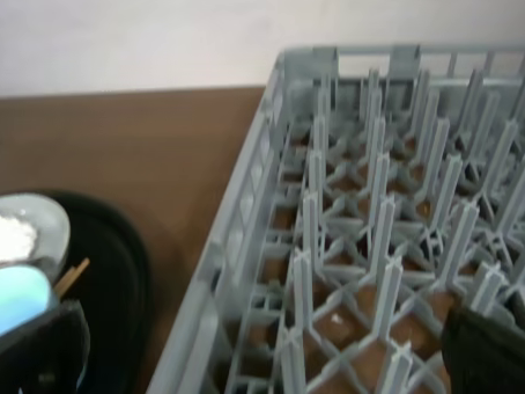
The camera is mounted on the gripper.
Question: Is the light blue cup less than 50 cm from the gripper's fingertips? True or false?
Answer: true

